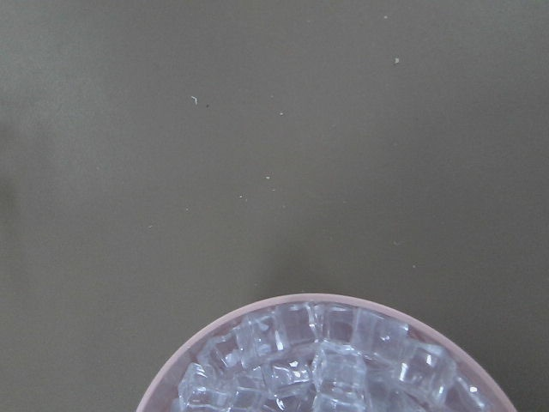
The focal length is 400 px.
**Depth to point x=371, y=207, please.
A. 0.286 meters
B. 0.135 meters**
A

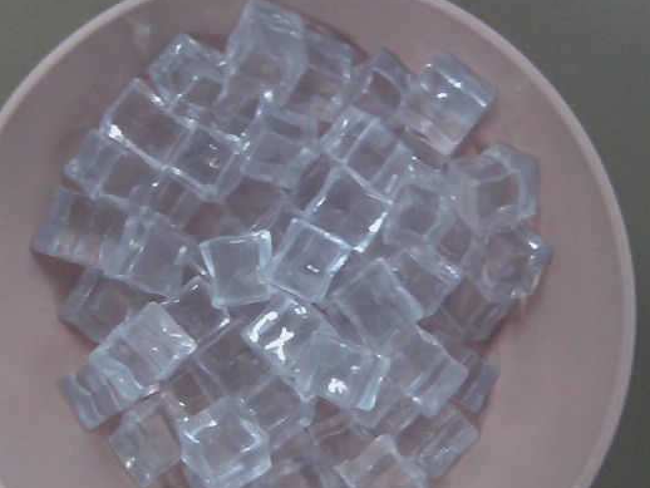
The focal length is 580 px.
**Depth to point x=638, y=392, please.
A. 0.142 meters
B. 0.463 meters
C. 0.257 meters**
C

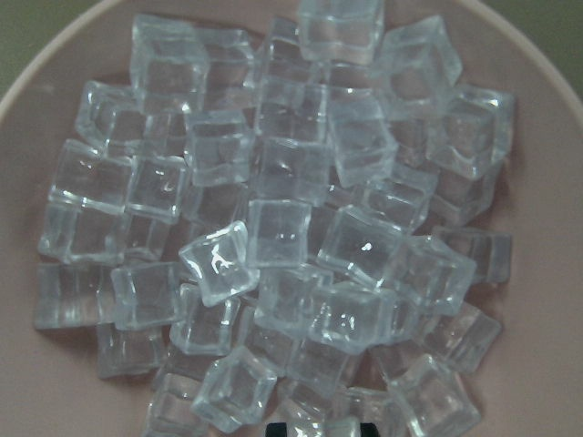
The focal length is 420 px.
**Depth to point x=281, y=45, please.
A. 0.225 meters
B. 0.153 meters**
B

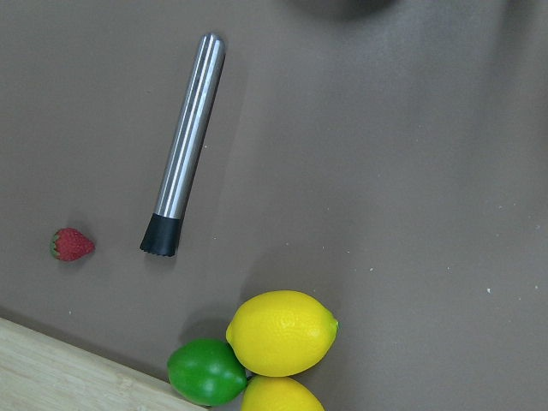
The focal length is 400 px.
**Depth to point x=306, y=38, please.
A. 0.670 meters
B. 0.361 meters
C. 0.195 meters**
B

